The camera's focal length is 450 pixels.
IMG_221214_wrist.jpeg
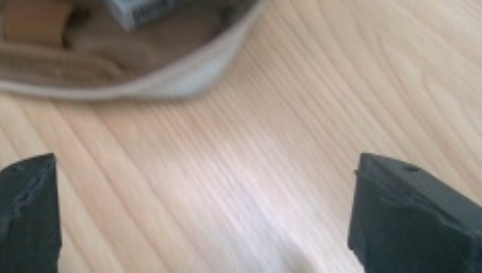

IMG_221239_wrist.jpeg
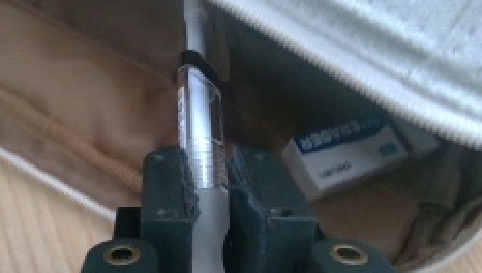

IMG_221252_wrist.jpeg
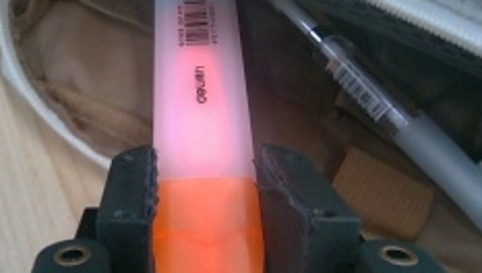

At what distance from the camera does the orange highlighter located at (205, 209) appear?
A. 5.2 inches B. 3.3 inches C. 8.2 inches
B
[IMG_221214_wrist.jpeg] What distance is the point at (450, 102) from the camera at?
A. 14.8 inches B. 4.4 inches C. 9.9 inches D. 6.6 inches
D
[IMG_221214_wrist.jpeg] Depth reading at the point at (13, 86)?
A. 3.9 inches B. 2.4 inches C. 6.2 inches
C
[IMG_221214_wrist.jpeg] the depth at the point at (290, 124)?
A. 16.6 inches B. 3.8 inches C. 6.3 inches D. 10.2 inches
C
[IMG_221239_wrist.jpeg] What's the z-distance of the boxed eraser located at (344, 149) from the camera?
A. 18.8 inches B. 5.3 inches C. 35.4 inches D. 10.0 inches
B
